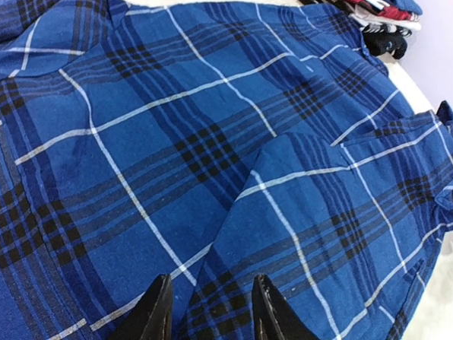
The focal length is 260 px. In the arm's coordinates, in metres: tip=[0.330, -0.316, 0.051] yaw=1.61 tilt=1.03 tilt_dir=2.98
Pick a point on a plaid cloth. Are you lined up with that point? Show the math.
Plaid cloth: at (138, 132)
Going straight down, the gripper lands at: (187, 290)
Offset right in the image ≈ -0.038 m
Offset up in the image ≈ 0.100 m
Image right, in the arm's axes = (cos(yaw), sin(yaw)) = (cos(1.61), sin(1.61)) = (-0.039, 0.999)
Image up, in the arm's axes = (-sin(yaw), cos(yaw)) = (-0.999, -0.039)
Move = offset right · image right + offset up · image up = -0.038 · (-0.039, 0.999) + 0.100 · (-0.999, -0.039) = (-0.098, -0.042) m
Target = tip + move = (0.330, -0.316) + (-0.098, -0.042) = (0.232, -0.358) m
Distance to move = √((-0.098)² + (-0.042)²) = 0.107 m
Lined up (within 0.02 m)? 0.107 ≥ 0.02, so no
